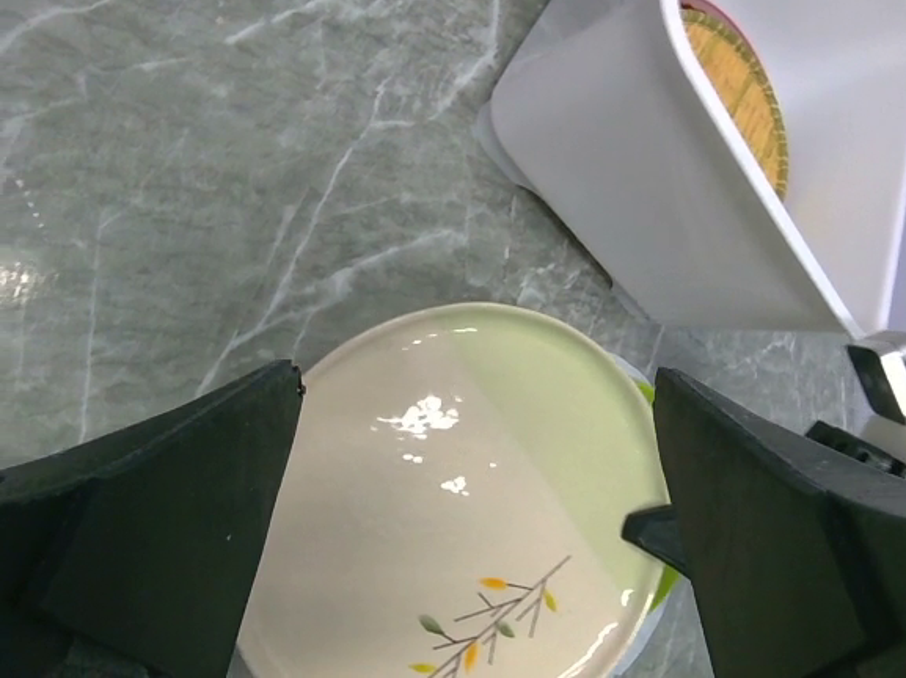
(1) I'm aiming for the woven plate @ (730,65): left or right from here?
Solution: right
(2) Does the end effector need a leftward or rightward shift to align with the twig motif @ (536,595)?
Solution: right
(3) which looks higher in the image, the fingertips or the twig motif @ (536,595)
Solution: the fingertips
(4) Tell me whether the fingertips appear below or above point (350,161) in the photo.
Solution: below
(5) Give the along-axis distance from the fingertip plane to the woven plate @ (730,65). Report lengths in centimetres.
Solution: 37.0
